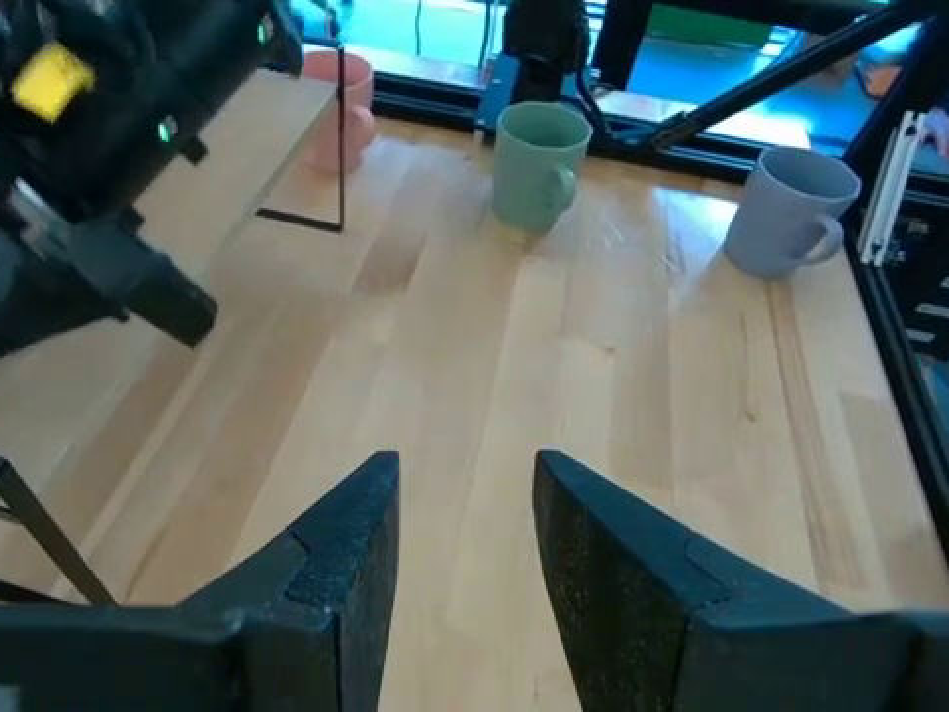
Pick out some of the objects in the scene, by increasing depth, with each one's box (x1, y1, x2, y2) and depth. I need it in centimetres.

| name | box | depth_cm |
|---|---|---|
| gray mug | [724, 146, 862, 279] | 55.9 |
| pink mug | [302, 51, 378, 174] | 66.0 |

